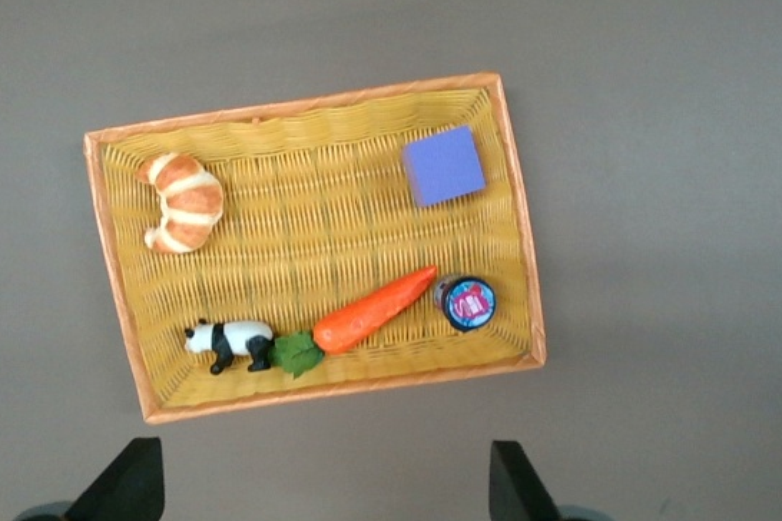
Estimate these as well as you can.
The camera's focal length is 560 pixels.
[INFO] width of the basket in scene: 0.276 m.
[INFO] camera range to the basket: 0.578 m.
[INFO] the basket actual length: 0.394 m.
